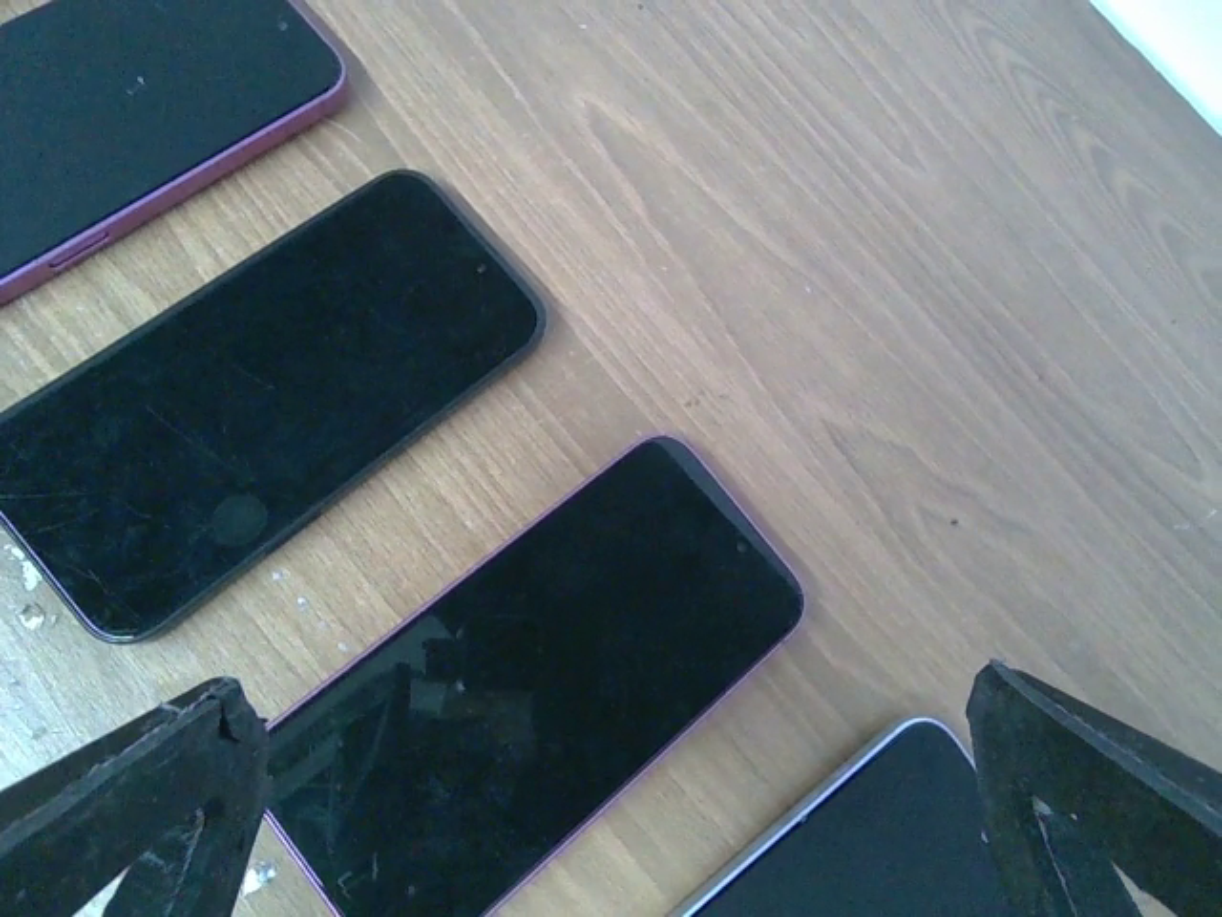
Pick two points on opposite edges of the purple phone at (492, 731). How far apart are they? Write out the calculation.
Real span ≈ 14.6 cm
Edge pixels: (307, 873), (756, 529)
Apparent span = √((756 − 307)² + (873 − 529)²) = 566 px
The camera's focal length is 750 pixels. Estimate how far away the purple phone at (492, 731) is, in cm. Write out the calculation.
Depth = focal length × real span / apparent span = 750 × 14.6 / 566 = 19.3 cm
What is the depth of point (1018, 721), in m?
0.083
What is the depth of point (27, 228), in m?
0.201
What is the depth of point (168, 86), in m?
0.219
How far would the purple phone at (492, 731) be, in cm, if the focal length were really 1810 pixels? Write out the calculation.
Depth = focal length × real span / apparent span = 1810 × 14.6 / 566 = 46.7 cm
